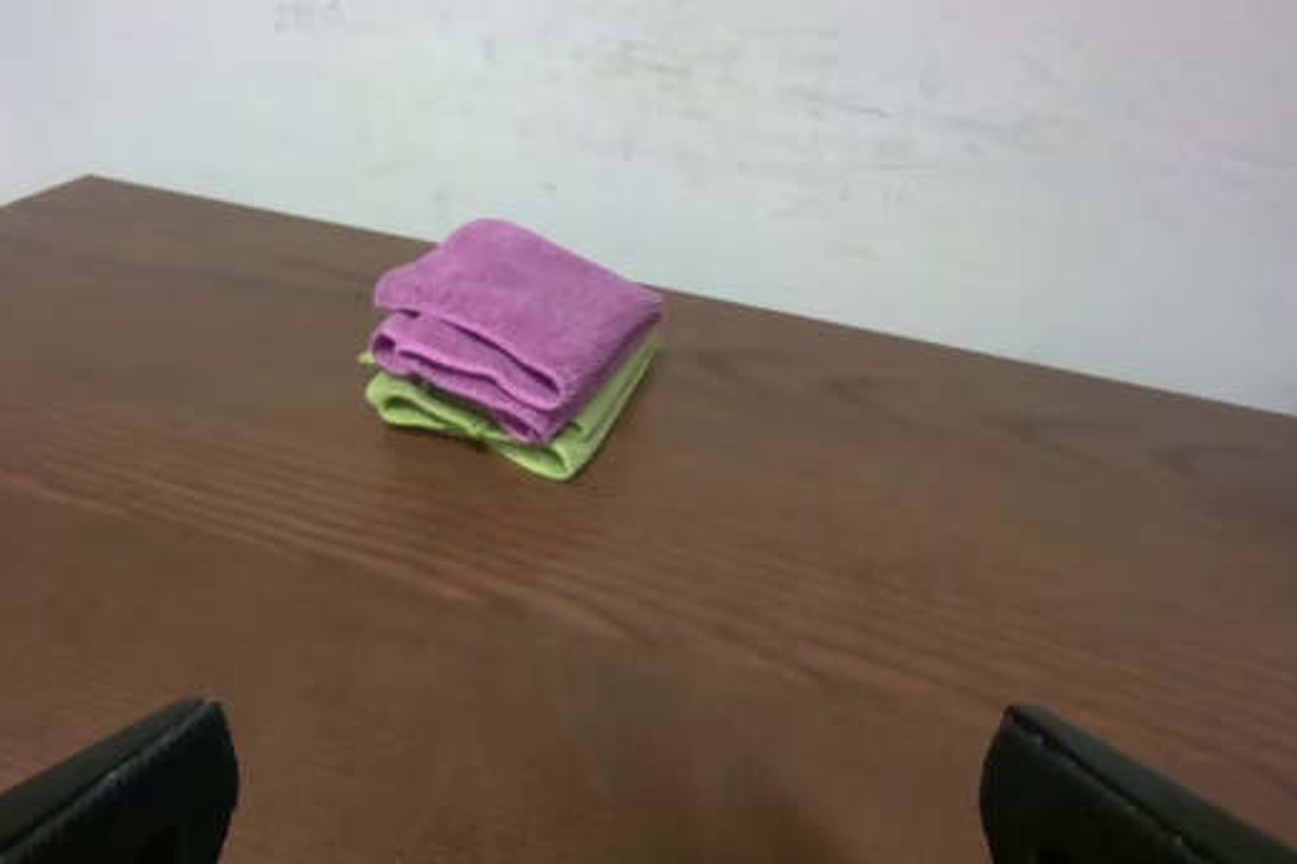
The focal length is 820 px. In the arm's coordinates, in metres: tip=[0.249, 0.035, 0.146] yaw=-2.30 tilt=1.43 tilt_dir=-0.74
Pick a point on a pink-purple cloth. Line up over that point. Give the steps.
Pink-purple cloth: at (515, 326)
Spot straight below the gripper: below the image
Gap right in the image ≈ -0.031 m
Gap up in the image ≈ 0.290 m
Image right, in the arm's axes = (cos(yaw), sin(yaw)) = (cos(-2.30), sin(-2.30)) = (-0.666, -0.746)
Image up, in the arm's axes = (-sin(yaw), cos(yaw)) = (0.746, -0.666)
Move = gap right × image right + gap up × image up = -0.031 × (-0.666, -0.746) + 0.290 × (0.746, -0.666) = (0.237, -0.170) m
New position = tip + move = (0.249, 0.035) + (0.237, -0.170) = (0.486, -0.135) m
Distance to move = √(0.237² + (-0.170)²) = 0.292 m
Lined up before the move (within 0.02 m)? 0.292 ≥ 0.02, so no
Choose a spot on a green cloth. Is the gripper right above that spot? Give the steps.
Green cloth: at (414, 406)
Spot straight below the gripper: below the image
Gap right in the image ≈ -0.078 m
Gap up in the image ≈ 0.293 m
Image right, in the arm's axes = (cos(yaw), sin(yaw)) = (cos(-2.30), sin(-2.30)) = (-0.666, -0.746)
Image up, in the arm's axes = (-sin(yaw), cos(yaw)) = (0.746, -0.666)
Move = gap right × image right + gap up × image up = -0.078 × (-0.666, -0.746) + 0.293 × (0.746, -0.666) = (0.271, -0.137) m
New position = tip + move = (0.249, 0.035) + (0.271, -0.137) = (0.520, -0.102) m
Distance to move = √(0.271² + (-0.137)²) = 0.304 m
Lined up (within 0.02 m)? 0.304 ≥ 0.02, so no
